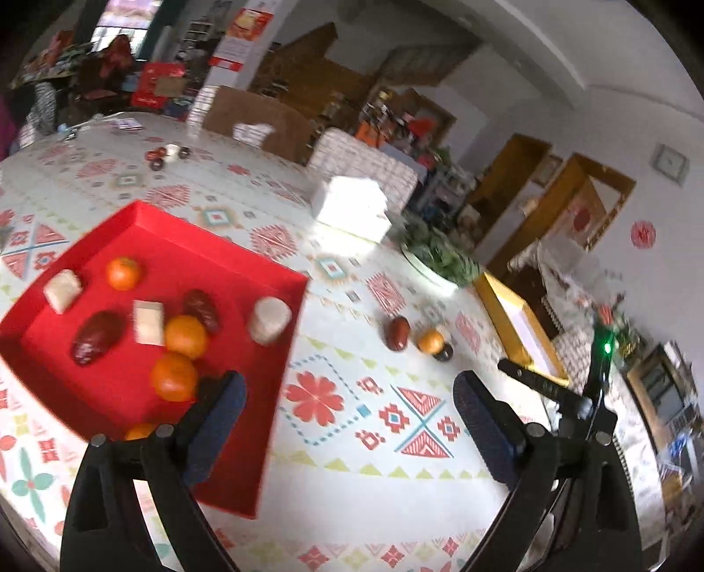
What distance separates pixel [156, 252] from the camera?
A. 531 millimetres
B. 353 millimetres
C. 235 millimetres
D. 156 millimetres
C

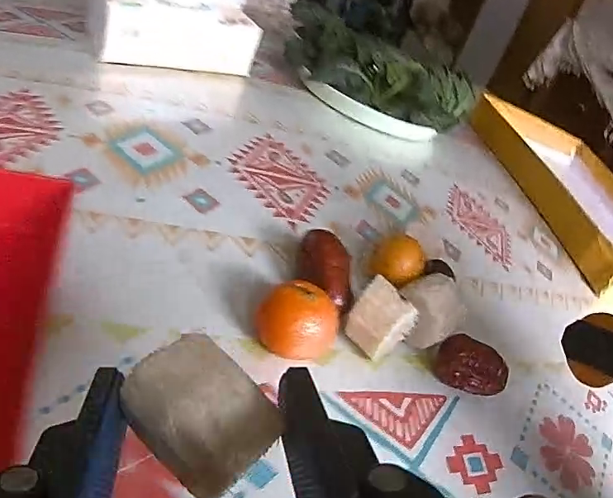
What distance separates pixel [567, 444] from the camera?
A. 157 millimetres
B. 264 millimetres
B

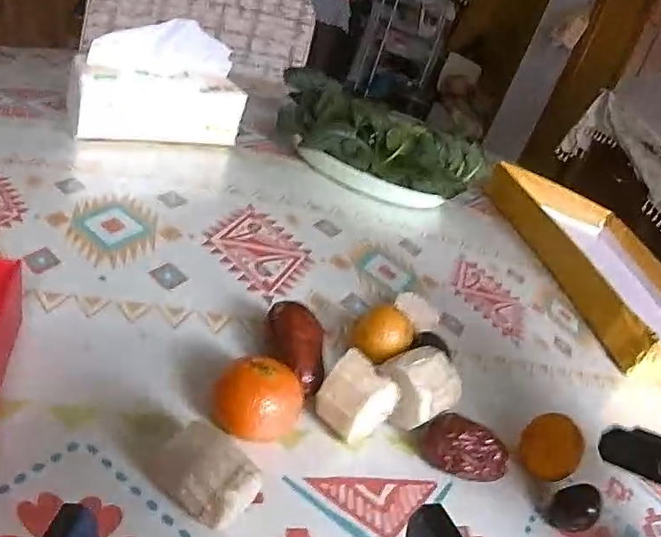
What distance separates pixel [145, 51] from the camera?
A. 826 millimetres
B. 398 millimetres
B

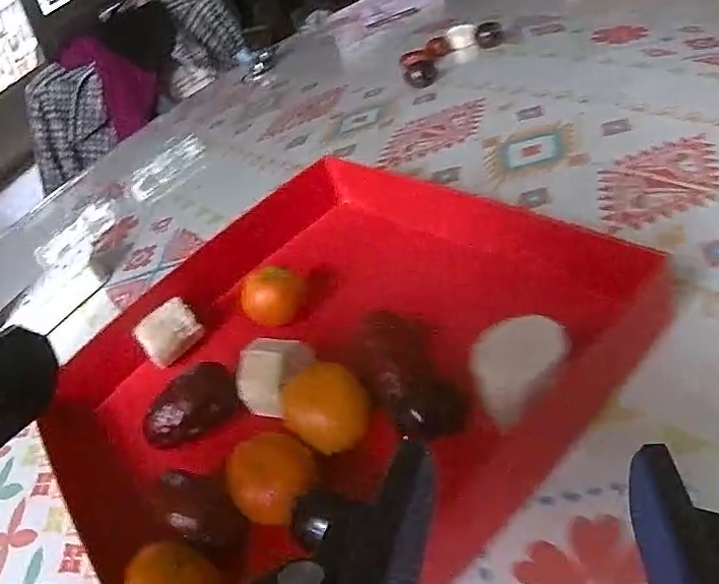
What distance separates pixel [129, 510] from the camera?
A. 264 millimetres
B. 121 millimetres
A

